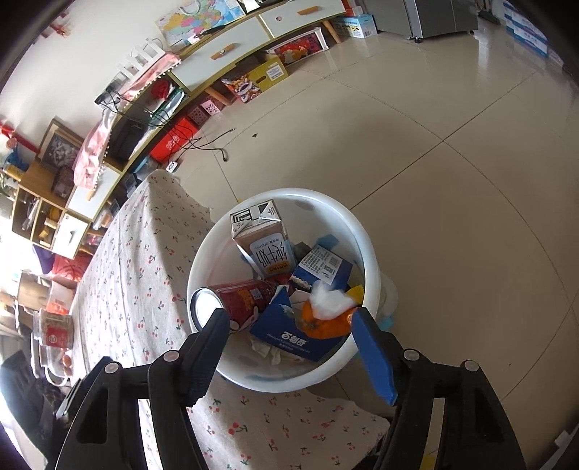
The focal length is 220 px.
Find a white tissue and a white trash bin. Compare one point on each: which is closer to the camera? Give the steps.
White tissue: pixel (328, 304), depth ≈ 20.4 cm
White trash bin: pixel (312, 216), depth ≈ 23.1 cm
Compare the depths: 20.4 < 23.1
Closer: white tissue
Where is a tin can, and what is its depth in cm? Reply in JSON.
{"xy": [244, 299], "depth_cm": 20.4}
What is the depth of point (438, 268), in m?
0.394
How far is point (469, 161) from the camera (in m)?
0.413
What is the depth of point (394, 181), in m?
0.487
